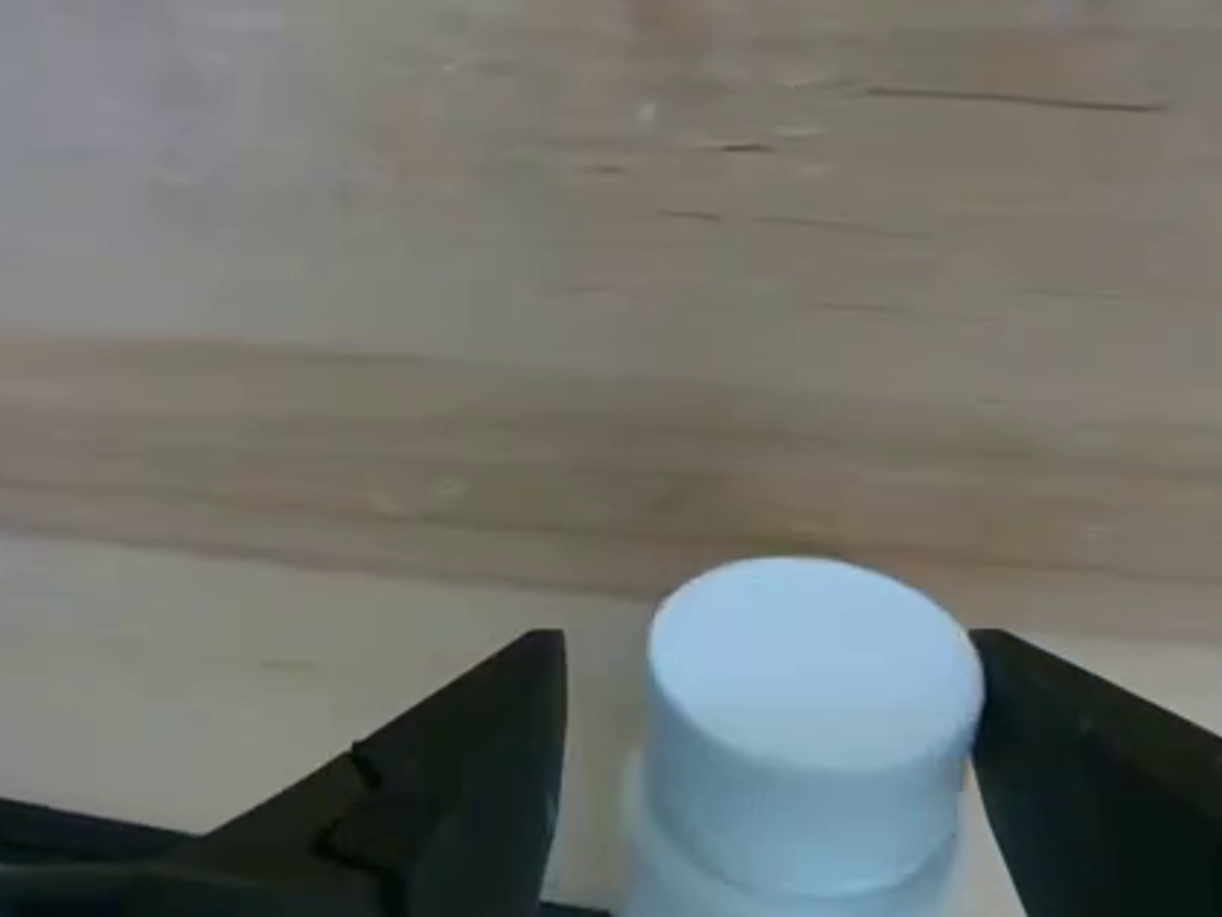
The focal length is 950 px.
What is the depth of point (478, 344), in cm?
11.3
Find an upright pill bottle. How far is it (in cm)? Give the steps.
Location: (810, 700)
Edges: (632, 792), (959, 831)
Size in the image = √((959 − 632)² + (831 − 792)²) = 329 px
True size ≈ 3.4 cm
Distance from the camera = focal length × true size / size in the image = 950 × 3.4 / 329 = 9.8 cm
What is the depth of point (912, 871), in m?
0.095
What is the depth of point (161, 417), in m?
0.128
